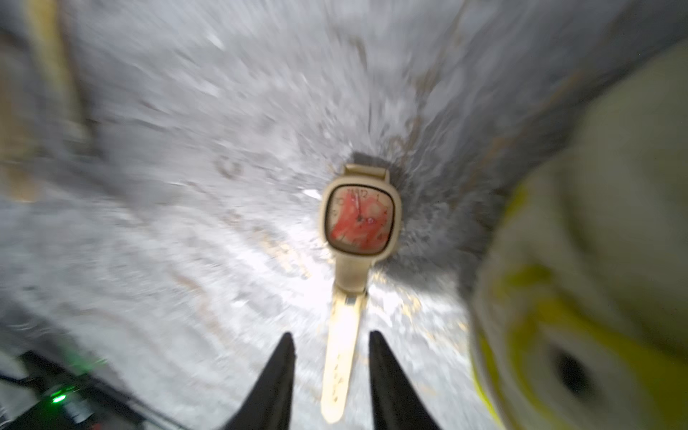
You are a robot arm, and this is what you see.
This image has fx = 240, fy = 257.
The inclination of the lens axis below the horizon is 65°.
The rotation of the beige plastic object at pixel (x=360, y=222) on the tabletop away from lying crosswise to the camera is 87°.
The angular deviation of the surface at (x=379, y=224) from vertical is 79°.
